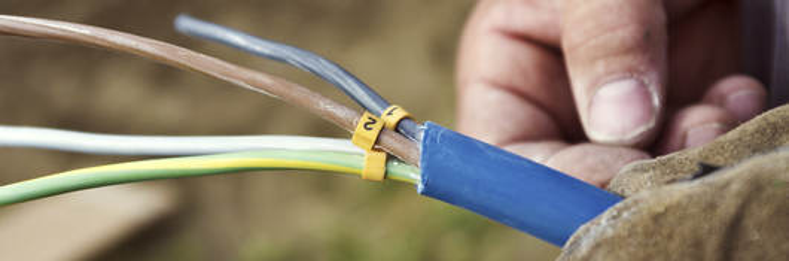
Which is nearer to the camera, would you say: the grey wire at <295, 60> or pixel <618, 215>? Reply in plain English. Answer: Pixel <618, 215> sits closer.
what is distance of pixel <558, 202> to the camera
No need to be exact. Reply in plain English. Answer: Roughly 16 cm from the viewpoint.
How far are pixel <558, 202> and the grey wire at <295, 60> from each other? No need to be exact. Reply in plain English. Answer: I get 6 cm.
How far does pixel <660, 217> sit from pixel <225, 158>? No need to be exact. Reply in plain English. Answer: Best guess: 8 cm.
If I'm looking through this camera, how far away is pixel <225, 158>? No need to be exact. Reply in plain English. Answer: Roughly 17 cm.
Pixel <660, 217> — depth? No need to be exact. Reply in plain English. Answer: 15 cm from the camera.
